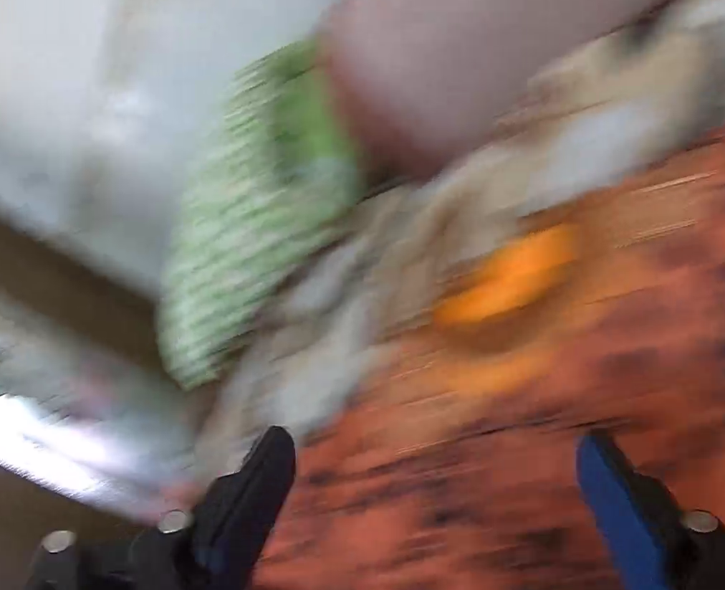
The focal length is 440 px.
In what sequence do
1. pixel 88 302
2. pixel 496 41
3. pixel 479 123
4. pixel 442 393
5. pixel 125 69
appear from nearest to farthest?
pixel 442 393
pixel 496 41
pixel 479 123
pixel 125 69
pixel 88 302

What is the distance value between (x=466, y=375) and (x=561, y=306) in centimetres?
7.9

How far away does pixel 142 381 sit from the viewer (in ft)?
3.451

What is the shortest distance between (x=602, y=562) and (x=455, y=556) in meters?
0.087

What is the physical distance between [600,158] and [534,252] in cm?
8.8

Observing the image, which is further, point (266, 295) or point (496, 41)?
point (266, 295)

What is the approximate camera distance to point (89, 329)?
3.320ft

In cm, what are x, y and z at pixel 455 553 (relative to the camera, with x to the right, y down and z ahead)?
(4.7, 14.1, 20.7)

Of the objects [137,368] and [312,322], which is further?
[137,368]

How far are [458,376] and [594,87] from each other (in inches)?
10.33

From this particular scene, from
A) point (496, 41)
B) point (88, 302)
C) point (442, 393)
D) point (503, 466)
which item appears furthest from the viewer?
point (88, 302)

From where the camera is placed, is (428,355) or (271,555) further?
(271,555)

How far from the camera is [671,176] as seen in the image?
0.637ft

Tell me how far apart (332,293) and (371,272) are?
6.2cm

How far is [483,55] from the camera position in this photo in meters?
0.384

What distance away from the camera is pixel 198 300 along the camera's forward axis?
0.656m

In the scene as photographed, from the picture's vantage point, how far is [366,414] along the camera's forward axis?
0.352 m

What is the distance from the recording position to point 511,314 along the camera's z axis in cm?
26.6

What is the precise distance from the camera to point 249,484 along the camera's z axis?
0.089 m

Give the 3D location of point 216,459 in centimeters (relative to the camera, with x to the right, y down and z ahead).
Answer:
(-22.2, 23.7, 59.5)

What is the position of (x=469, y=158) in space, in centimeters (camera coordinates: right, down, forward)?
(10.8, -14.3, 43.5)

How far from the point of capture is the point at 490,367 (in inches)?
10.31

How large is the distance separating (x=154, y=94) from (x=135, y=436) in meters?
0.799
